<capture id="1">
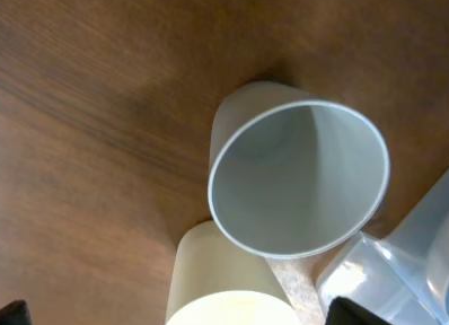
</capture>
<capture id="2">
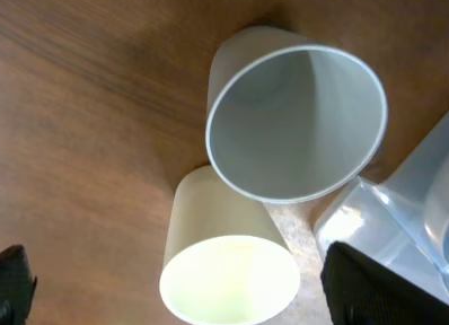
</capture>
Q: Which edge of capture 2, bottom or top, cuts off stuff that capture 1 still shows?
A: Top.
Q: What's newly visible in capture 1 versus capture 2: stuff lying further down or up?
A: Up.
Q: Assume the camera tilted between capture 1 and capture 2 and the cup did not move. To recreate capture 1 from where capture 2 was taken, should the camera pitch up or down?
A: Up.
